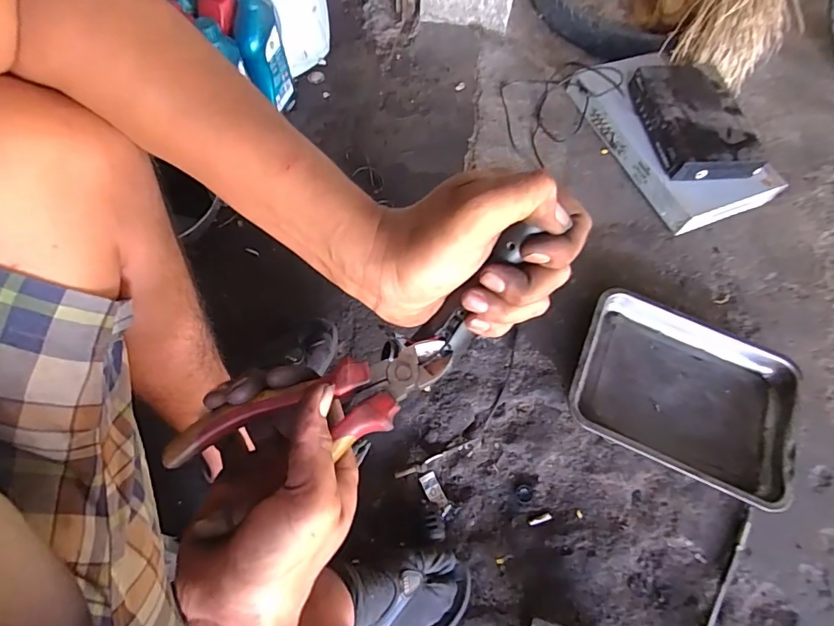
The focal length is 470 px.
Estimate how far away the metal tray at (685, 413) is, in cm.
77.8
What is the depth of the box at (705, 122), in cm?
95.8
